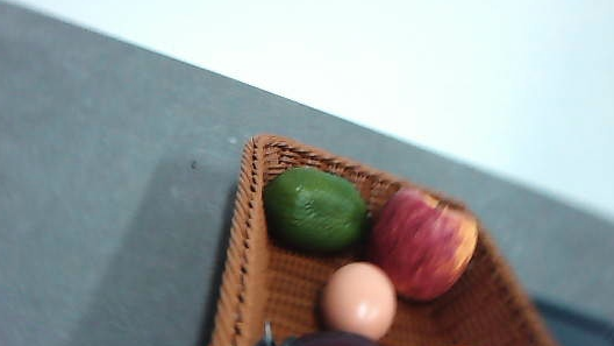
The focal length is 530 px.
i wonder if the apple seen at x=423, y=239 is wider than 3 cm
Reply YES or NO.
YES
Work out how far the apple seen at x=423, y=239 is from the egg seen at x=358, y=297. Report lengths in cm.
approximately 7.7 cm
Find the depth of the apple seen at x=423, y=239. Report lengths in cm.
approximately 35.0 cm
